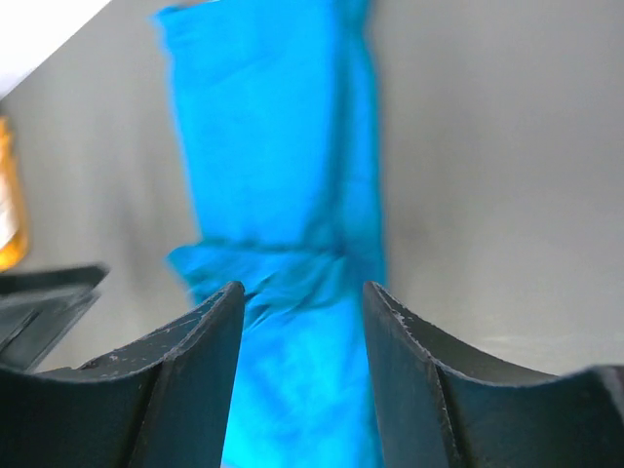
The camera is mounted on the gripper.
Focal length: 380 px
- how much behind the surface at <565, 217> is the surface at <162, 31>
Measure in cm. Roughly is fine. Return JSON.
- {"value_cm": 11}
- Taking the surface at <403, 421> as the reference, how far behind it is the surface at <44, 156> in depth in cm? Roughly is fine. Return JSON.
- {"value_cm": 39}
